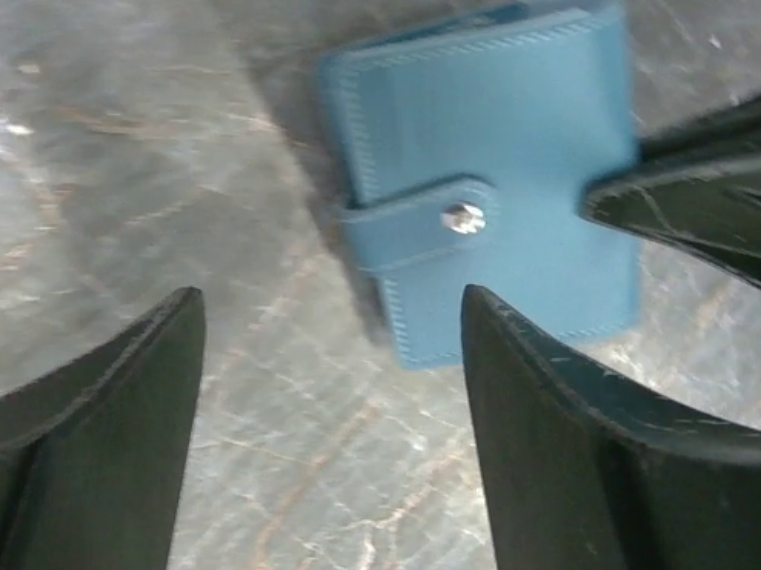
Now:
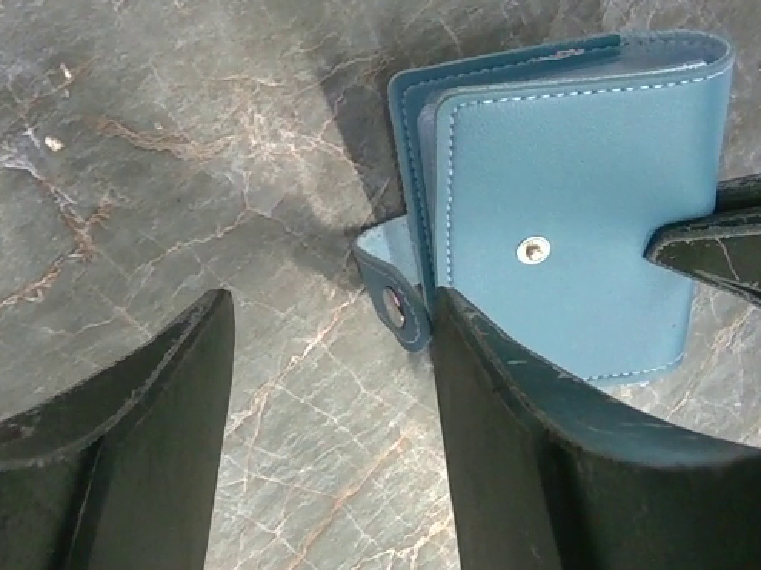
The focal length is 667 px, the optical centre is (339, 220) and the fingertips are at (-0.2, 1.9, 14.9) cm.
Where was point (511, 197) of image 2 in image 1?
[428, 161]
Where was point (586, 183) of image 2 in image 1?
[497, 141]
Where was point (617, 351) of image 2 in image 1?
[570, 311]
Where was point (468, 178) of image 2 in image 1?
[381, 143]
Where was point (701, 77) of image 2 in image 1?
[589, 27]
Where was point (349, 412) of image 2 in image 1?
[313, 379]
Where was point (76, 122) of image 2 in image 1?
[40, 111]
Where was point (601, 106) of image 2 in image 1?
[494, 61]
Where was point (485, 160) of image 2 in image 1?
[392, 124]
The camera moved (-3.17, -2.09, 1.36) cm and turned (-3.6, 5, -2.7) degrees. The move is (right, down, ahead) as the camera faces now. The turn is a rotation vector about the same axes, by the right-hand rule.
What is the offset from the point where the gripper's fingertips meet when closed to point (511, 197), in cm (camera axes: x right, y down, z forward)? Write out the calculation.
In image 1: (428, 161)
Lens distortion: small
Without the rotation = (428, 161) rotated by (3.6, -5, 2.7) degrees = (373, 122)
Disparity in x = 373 - 511 = -138 px
Pixels from centre = 373 - 339 = 34 px
Depth = (focal length · move right - pixels from centre · move ahead) / disparity = (667 · (-3.17) - 34 · 1.36) / (-138) = (-2114.39 - 46.24) / (-138) = -2160.63 / (-138) = 15.7 cm
Right of the camera = (x - centre x) · depth / focal length = (511 - 339) · 15.7 / 667 = 4.0 cm
Down from the camera = (y - centre y) · depth / focal length = (197 - 220) · 15.7 / 667 = -0.5 cm
From the fingertips = (right, down, depth) - fingertips = (4.0, -0.5, 15.7) - (-0.2, 1.9, 14.9) = (4.2, -2.4, 0.8) cm
Would closing now pinch that exact spot? no
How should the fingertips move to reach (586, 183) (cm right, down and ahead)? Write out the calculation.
In image 1: (497, 141)
Lens distortion: small
Without the rotation = (497, 141) rotated by (3.6, -5, 2.7) degrees = (442, 106)
Disparity in x = 442 - 586 = -144 px
Pixels from centre = 442 - 339 = 103 px
Depth = (focal length · move right - pixels from centre · move ahead) / disparity = (667 · (-3.17) - 103 · 1.36) / (-144) = (-2114.39 - 140.08) / (-144) = -2254.47 / (-144) = 15.7 cm
Right of the camera = (x - centre x) · depth / focal length = (586 - 339) · 15.7 / 667 = 5.8 cm
Down from the camera = (y - centre y) · depth / focal length = (183 - 220) · 15.7 / 667 = -0.9 cm
From the fingertips = (right, down, depth) - fingertips = (5.8, -0.9, 15.7) - (-0.2, 1.9, 14.9) = (6.0, -2.8, 0.8) cm
Would closing now pinch that exact spot? no
